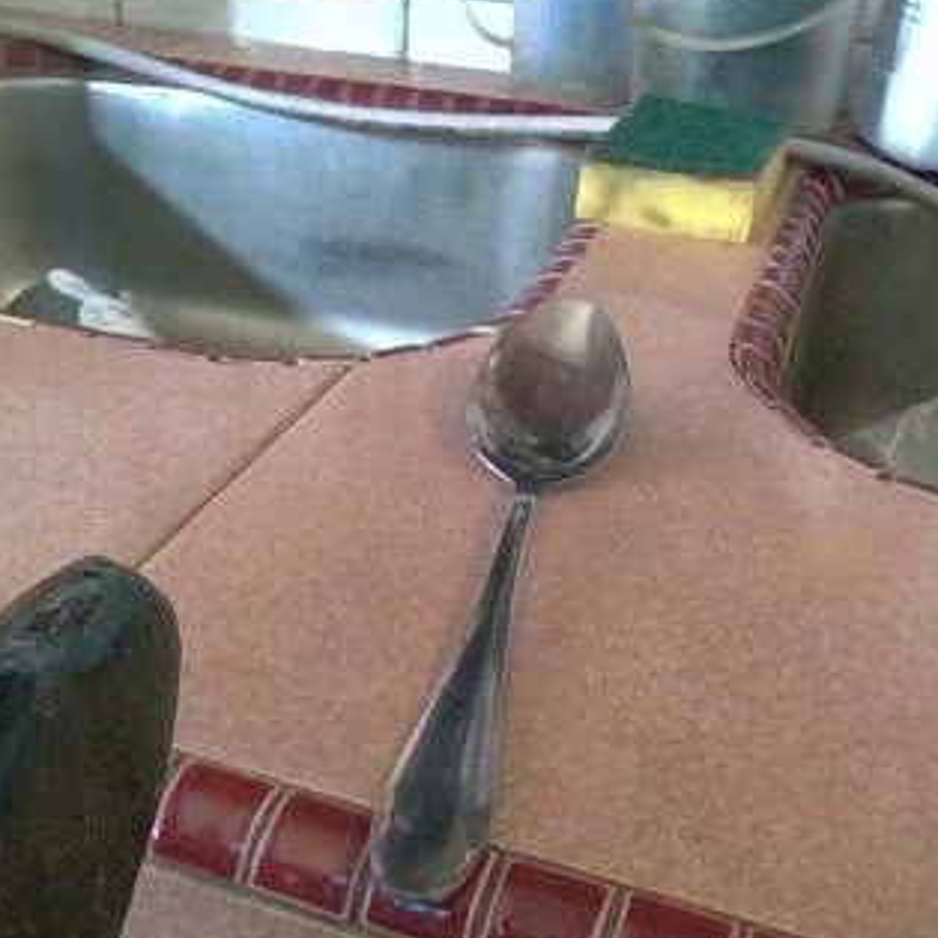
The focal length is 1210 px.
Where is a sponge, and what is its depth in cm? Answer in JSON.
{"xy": [694, 171], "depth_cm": 44.0}
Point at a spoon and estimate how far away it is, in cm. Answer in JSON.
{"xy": [548, 398], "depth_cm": 28.5}
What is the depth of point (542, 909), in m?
0.183
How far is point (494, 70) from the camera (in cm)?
66.9
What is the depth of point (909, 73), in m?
0.523
